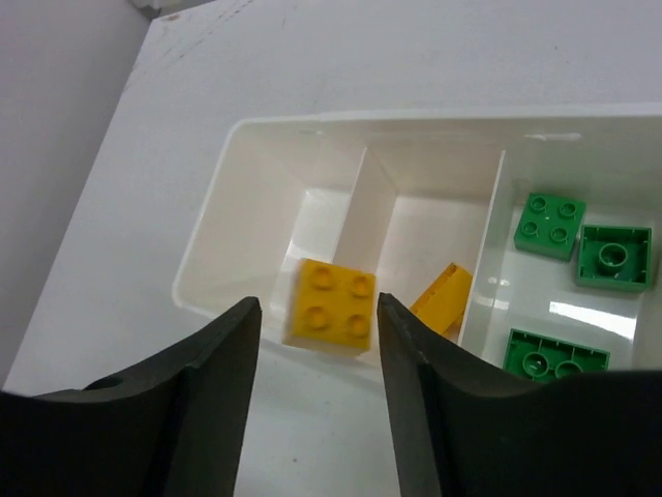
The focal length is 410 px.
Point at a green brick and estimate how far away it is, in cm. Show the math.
Location: (550, 222)
Endpoints: (541, 254), (556, 196)
Size in the image = √((556 - 541)² + (254 - 196)²) = 60 px
Actual size ≈ 3.5 cm
Distance = focal length × actual size / size in the image = 410 × 3.5 / 60 = 23.9 cm
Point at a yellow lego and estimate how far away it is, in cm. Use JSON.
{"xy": [440, 305], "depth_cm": 24.1}
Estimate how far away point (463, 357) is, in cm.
8.8
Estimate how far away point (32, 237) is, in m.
0.606
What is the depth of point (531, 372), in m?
0.219
